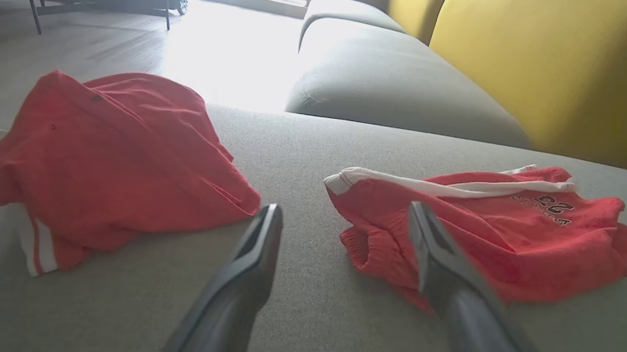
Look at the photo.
Pixel 231,40 is at a depth of 90.7 in.
The real-world distance between pixel 398,16 and the garment at pixel 500,236 is approximately 88.5 in.
Out of the garment at pixel 500,236 and pixel 398,16, the one further from the camera is pixel 398,16.
Relative to the camera, pixel 584,317 sits at a depth of 8.9 in.
The picture puts pixel 59,277 at a depth of 8.4 in.
The distance between the lens and pixel 156,31 is 84.8 in.
